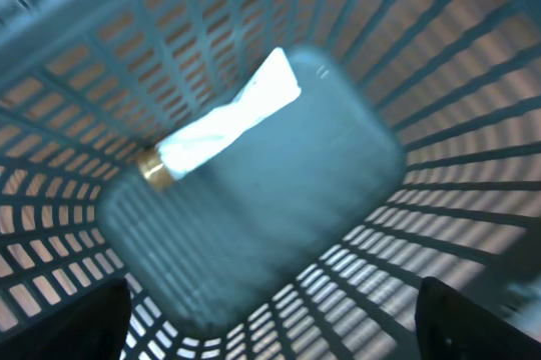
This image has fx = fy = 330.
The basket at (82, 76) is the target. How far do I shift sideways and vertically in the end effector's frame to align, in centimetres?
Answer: Left: 12.6 centimetres, then up: 3.9 centimetres.
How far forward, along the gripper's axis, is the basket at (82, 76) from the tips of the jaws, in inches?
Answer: 6.3 inches.
